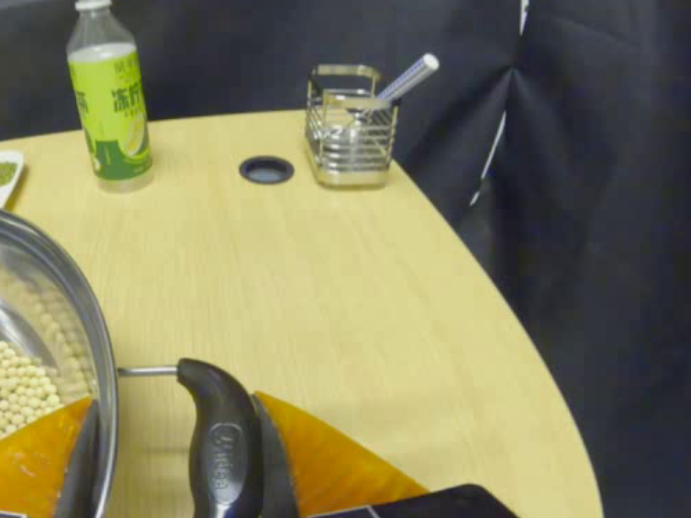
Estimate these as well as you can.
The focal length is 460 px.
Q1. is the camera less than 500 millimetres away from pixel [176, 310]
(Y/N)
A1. Y.

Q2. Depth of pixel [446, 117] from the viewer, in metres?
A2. 0.804

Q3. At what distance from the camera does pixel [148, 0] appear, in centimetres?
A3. 48.1

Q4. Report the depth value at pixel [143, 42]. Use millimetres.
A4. 519

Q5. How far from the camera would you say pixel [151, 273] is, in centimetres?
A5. 30.6

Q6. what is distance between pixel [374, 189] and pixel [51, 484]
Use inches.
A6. 15.7

